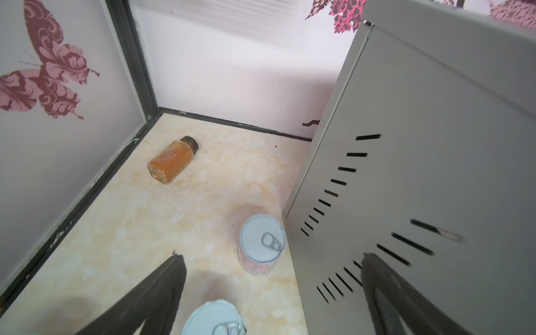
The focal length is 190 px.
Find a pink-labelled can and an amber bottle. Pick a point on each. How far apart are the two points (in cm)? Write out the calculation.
Pink-labelled can: pixel (262, 243), depth: about 29.2 cm
Amber bottle: pixel (172, 159), depth: about 38.7 cm
Gap across the image: about 22.6 cm
Depth gap = 38.7 - 29.2 = 9.5 cm
Distance = sqrt(gap across the image^2 + depth gap^2) = sqrt(22.6^2 + 9.5^2) = 24.5 cm
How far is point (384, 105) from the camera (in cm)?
14.5
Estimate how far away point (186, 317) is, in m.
0.267
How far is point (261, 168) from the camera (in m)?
0.469
